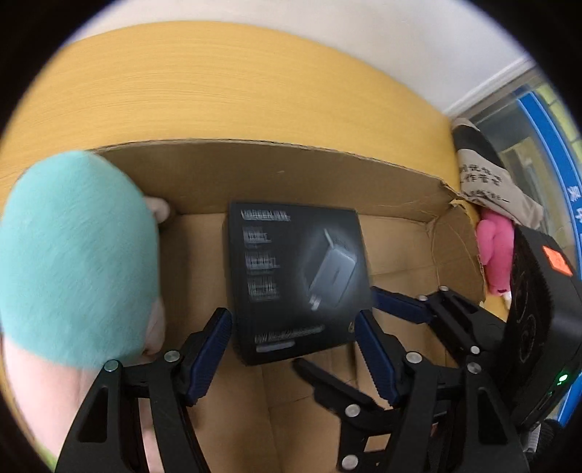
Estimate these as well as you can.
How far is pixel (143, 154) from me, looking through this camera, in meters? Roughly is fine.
Approximately 0.09 meters
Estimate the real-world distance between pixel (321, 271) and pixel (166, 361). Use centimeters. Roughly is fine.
Approximately 10 centimeters
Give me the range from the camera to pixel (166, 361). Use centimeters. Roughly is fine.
Approximately 6 centimeters
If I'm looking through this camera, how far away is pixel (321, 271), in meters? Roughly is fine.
Approximately 0.14 meters
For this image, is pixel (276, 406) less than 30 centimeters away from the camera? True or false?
True
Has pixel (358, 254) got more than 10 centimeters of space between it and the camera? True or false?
True
